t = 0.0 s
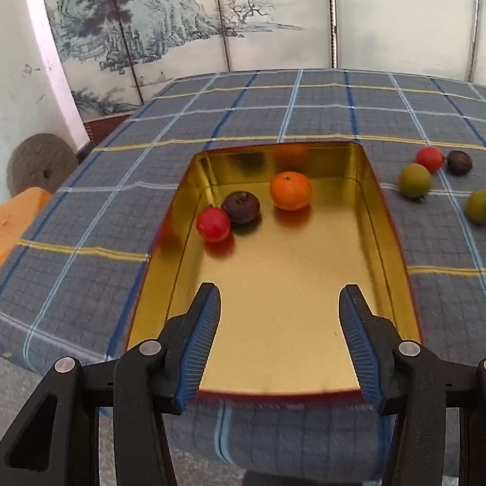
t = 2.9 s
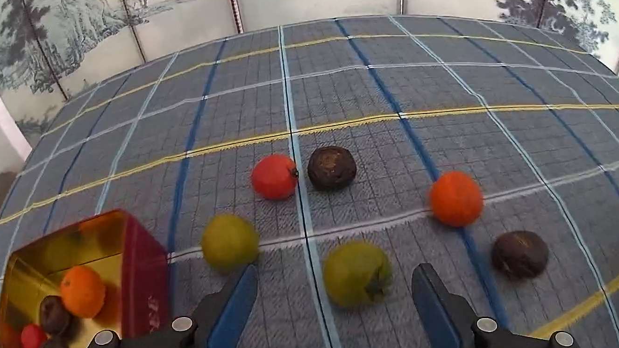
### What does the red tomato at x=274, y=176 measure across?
3.4 centimeters.

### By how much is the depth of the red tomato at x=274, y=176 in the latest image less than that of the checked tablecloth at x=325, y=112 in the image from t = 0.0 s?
26.8 centimeters.

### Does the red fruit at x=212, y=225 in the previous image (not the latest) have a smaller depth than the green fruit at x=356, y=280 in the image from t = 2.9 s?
No.

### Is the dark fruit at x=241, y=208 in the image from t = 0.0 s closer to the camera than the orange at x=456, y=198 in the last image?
No.

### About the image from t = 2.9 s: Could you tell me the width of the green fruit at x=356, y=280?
3.8 centimeters.

